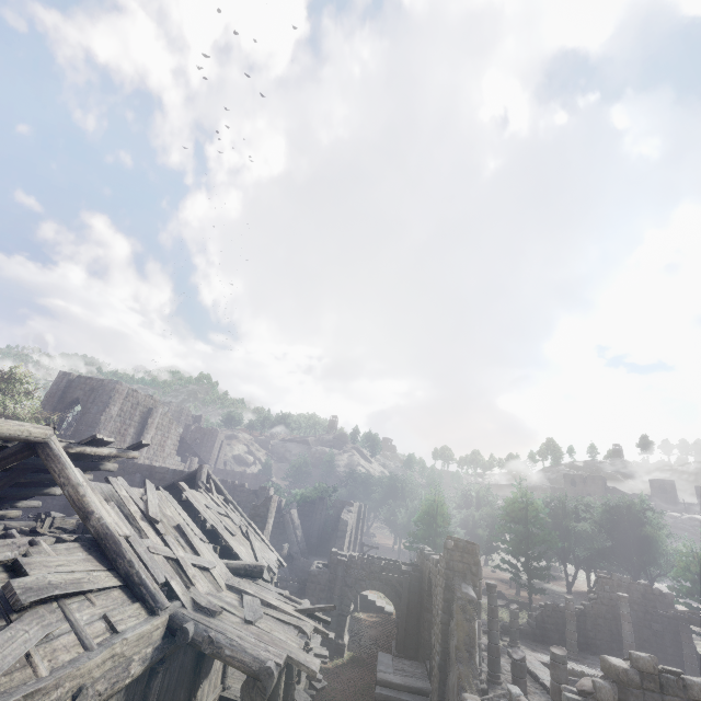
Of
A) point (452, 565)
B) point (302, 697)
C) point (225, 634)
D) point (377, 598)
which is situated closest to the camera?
point (225, 634)

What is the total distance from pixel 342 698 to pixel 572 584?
48.2 m

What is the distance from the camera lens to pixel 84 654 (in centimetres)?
541

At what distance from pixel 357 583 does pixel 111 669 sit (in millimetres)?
18227

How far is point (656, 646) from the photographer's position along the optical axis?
23.8 meters

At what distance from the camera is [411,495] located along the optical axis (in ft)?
223

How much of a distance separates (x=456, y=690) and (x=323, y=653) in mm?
5927

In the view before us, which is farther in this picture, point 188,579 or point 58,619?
point 188,579

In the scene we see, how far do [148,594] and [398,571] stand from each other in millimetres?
17622

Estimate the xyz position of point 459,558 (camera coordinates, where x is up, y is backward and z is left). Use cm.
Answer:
(-834, -1408, -438)

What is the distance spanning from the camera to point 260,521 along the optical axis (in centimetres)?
2314

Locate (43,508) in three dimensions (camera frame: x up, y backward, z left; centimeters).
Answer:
(-1135, -2514, 2204)

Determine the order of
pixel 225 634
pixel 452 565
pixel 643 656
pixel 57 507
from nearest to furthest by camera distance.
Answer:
pixel 225 634, pixel 643 656, pixel 452 565, pixel 57 507

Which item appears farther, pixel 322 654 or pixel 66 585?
pixel 322 654

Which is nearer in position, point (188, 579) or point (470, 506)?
point (188, 579)

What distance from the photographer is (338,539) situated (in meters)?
28.6

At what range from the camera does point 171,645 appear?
7.35 metres

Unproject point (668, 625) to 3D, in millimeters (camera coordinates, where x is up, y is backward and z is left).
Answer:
(-18998, -24172, -21944)

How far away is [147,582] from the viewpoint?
7461 millimetres

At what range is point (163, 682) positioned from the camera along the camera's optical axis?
742 cm

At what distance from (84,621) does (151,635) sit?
4.80 feet

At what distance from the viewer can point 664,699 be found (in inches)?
327

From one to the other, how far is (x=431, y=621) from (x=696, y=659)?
17826 millimetres
